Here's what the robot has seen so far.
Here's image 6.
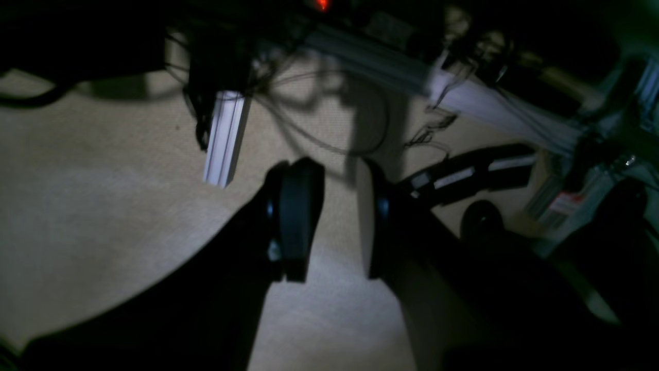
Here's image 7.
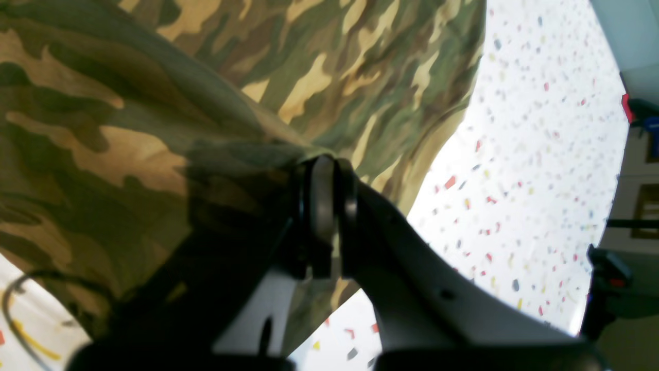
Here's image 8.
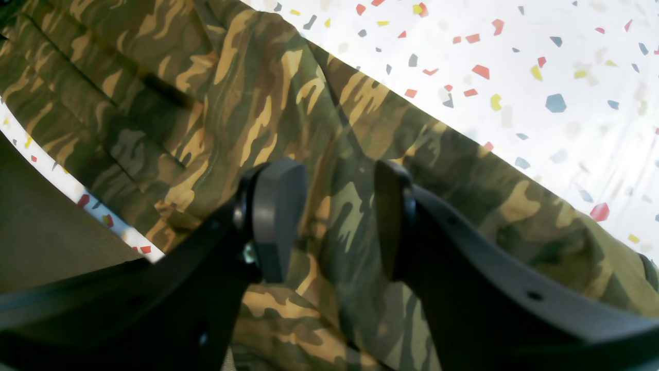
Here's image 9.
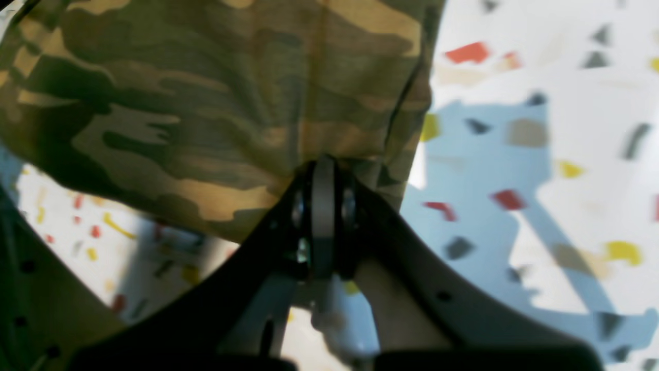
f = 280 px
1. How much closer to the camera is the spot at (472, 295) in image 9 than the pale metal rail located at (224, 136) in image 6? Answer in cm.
48 cm
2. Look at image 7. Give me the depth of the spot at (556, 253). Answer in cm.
~35 cm
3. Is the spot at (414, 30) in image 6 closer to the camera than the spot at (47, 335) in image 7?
no
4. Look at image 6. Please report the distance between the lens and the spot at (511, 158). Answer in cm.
~52 cm
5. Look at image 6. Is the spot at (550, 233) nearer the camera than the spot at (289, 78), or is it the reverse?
the spot at (289, 78)
